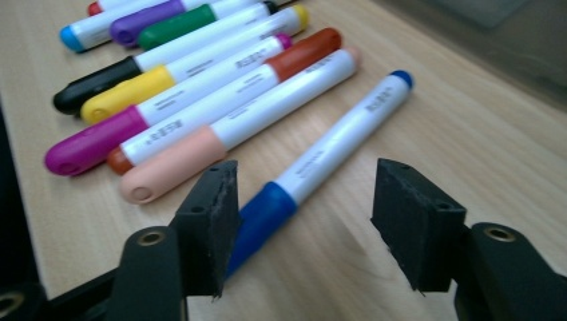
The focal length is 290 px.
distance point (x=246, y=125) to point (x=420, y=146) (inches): 3
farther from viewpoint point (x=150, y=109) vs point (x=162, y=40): point (x=162, y=40)
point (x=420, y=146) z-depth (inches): 6
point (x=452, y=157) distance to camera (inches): 5
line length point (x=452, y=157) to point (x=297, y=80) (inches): 3
